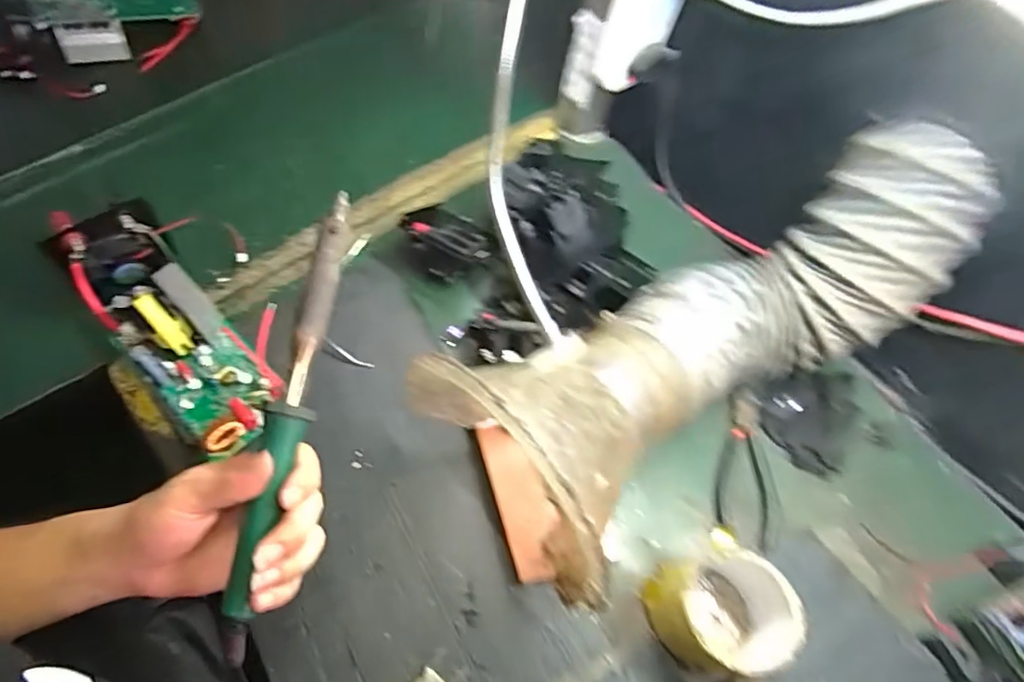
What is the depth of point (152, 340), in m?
0.47
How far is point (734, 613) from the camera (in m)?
0.39
